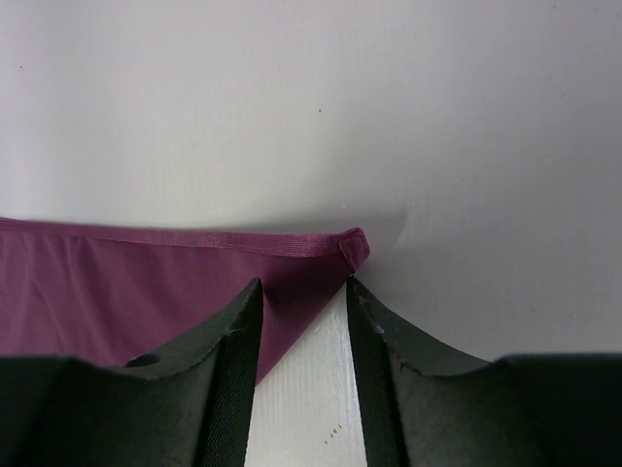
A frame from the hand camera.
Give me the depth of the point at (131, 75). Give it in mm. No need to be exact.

222

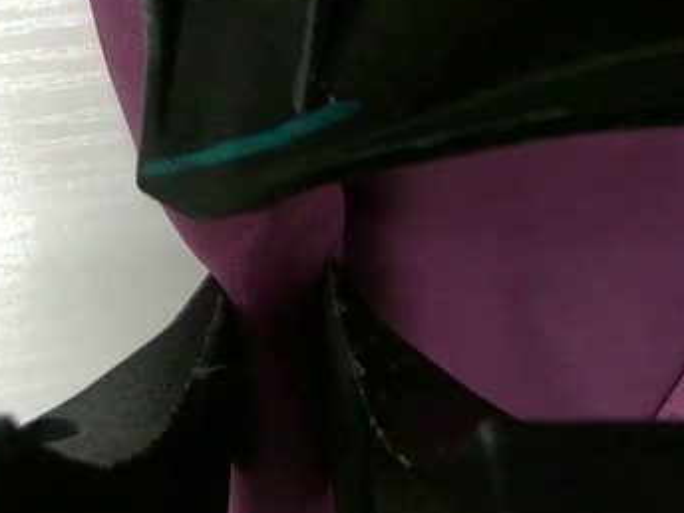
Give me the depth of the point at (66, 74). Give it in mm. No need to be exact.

135

